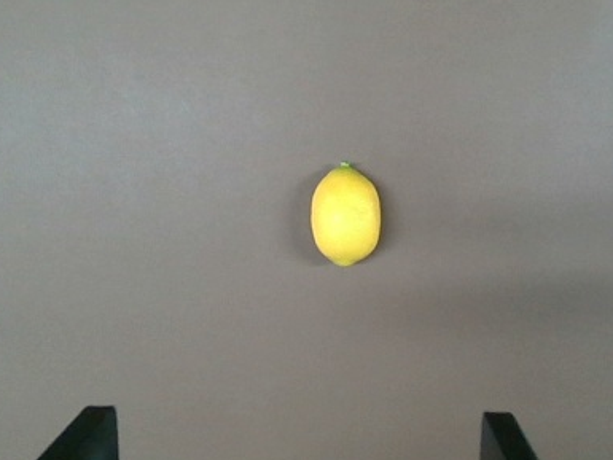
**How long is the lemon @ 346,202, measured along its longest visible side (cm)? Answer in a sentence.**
Measured end to end, the lemon @ 346,202 is approximately 9.3 cm.

